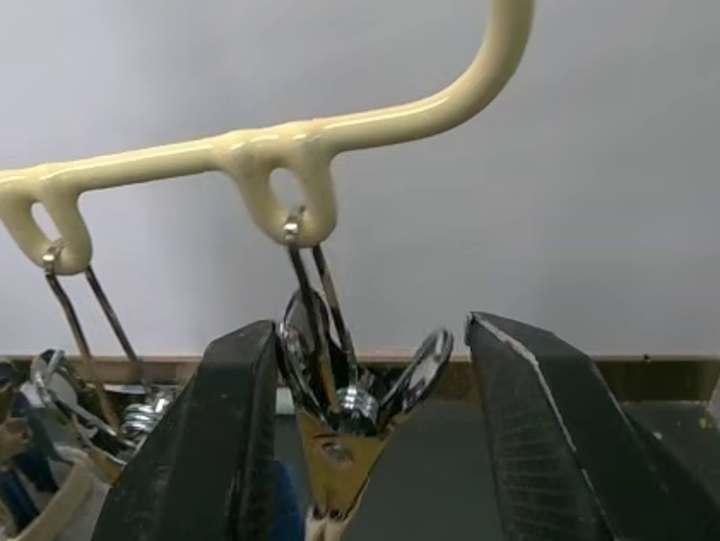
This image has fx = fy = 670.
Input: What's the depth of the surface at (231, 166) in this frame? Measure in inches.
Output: 4.1
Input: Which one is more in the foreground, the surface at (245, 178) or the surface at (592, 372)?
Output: surface at (592, 372)
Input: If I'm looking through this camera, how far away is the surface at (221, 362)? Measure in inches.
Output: 3.3
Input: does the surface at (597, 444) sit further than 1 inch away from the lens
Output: Yes
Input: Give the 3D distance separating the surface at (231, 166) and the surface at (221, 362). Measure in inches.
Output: 1.3
